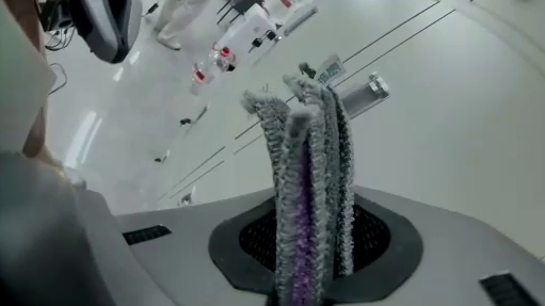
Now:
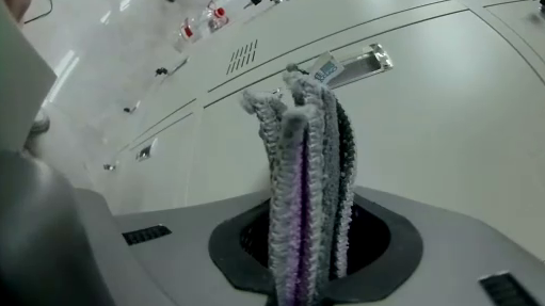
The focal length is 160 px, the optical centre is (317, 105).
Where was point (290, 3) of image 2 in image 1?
[289, 39]
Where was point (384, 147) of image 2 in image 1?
[397, 171]
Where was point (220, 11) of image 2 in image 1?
[225, 50]
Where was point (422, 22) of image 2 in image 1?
[414, 37]
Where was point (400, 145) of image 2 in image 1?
[410, 167]
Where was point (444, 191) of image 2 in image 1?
[453, 201]
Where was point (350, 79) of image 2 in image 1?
[355, 113]
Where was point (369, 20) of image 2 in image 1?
[365, 47]
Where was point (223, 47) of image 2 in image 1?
[238, 92]
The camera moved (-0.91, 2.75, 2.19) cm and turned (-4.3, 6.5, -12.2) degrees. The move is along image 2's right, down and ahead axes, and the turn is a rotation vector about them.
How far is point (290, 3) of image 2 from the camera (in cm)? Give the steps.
Same point in image 1: (289, 39)
Lens distortion: too large to triangulate
Estimated depth ~ 31.7 cm
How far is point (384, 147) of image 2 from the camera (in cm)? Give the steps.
Same point in image 1: (397, 171)
Lens distortion: too large to triangulate
Estimated depth ~ 11.3 cm
